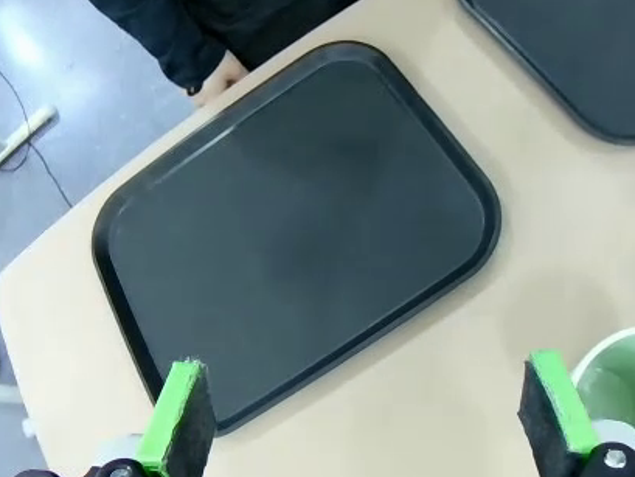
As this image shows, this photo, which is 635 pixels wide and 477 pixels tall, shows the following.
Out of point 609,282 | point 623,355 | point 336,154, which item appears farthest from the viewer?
point 336,154

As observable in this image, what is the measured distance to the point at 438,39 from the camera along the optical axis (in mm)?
506

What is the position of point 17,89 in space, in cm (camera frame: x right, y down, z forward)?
(-122.0, -58.3, 199.8)

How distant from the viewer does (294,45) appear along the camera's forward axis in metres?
0.548

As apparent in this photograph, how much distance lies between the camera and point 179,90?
5.670 feet

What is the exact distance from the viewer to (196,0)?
610 millimetres

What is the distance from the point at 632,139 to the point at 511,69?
0.129 meters

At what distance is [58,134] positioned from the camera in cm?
185.4

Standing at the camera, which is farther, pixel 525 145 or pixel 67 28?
pixel 67 28

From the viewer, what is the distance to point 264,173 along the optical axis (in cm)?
51.6

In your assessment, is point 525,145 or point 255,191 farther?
point 255,191

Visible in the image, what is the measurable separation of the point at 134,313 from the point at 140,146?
130.7 cm

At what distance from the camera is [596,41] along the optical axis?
1.492ft

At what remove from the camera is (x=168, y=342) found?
1.631 feet

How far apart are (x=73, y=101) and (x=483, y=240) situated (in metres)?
1.826

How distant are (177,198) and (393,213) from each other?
0.212m

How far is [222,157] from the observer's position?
0.534 m

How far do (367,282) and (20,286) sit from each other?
395mm

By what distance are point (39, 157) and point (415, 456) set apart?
6.095ft

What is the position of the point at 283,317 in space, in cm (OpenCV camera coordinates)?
(-2.9, 6.7, 47.2)

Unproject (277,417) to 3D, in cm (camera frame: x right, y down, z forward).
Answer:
(-3.5, 14.9, 45.3)

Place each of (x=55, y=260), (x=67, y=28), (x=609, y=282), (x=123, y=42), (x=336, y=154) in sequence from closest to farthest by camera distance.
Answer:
(x=609, y=282) → (x=336, y=154) → (x=55, y=260) → (x=123, y=42) → (x=67, y=28)
